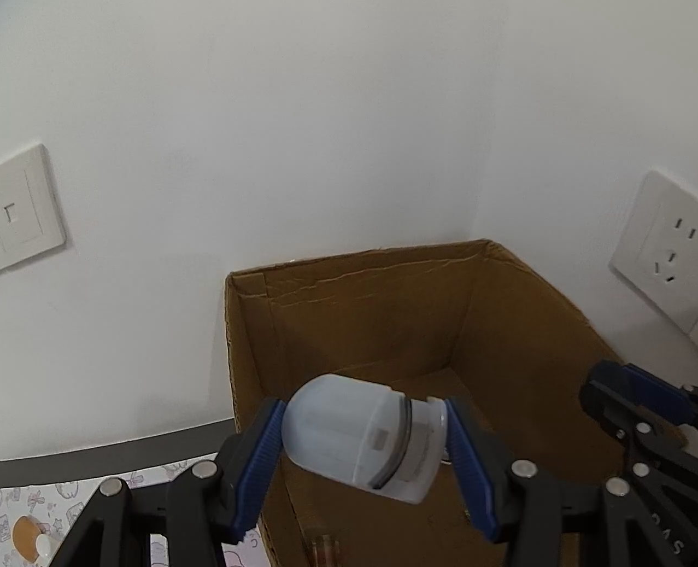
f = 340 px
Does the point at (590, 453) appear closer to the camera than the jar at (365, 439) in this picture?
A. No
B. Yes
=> A
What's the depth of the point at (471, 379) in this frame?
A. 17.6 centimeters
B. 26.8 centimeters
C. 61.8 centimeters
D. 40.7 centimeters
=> D
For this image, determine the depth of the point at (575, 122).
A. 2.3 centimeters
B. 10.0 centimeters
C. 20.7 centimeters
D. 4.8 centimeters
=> C
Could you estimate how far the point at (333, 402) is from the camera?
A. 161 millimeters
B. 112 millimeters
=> B
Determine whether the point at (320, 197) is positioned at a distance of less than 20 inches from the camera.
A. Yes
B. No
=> A
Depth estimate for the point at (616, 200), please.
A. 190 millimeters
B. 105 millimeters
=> A
